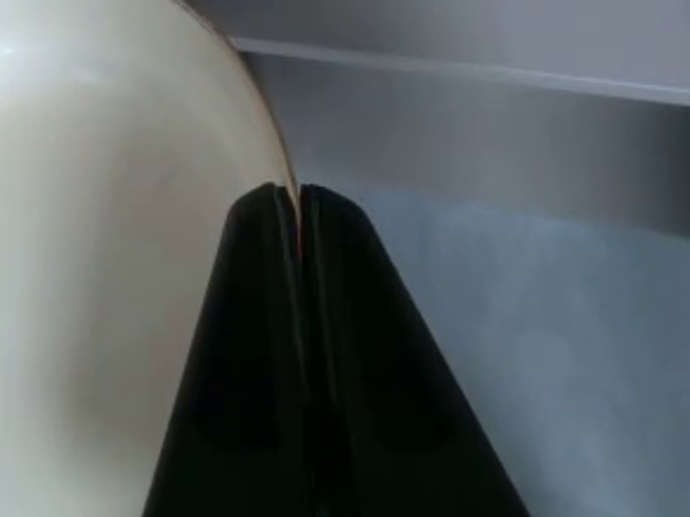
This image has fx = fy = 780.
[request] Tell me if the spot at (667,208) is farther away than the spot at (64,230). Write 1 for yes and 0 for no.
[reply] 1
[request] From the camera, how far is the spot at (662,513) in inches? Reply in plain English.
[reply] About 28.9 inches from the camera.
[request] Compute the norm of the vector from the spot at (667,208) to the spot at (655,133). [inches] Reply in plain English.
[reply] Around 2.4 inches, point to point.
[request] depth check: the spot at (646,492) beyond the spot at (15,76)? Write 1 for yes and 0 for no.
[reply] 1
